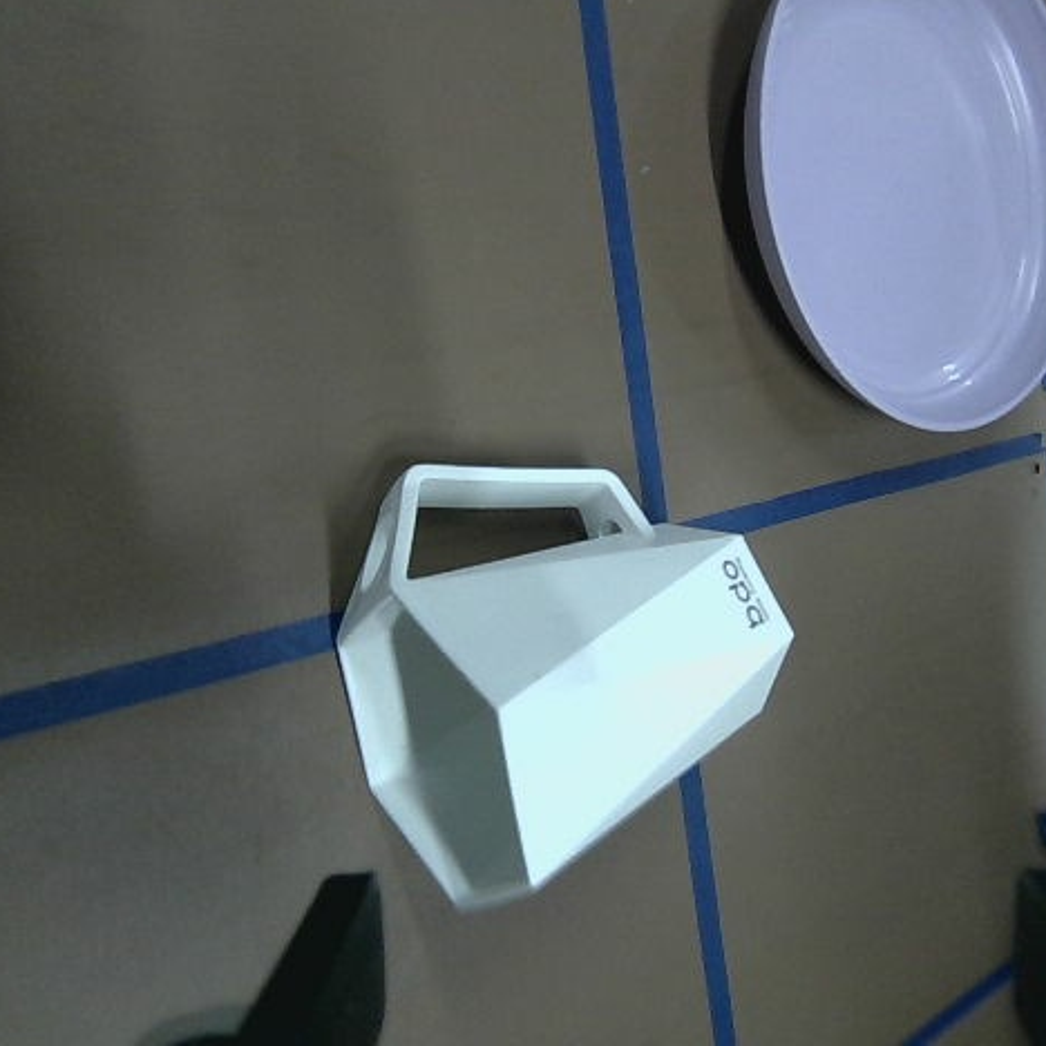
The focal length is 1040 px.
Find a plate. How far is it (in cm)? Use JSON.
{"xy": [933, 184], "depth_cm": 41.8}
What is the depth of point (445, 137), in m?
0.295
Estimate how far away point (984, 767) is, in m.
0.461
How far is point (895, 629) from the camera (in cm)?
42.0
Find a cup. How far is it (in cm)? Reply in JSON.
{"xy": [571, 700], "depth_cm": 24.1}
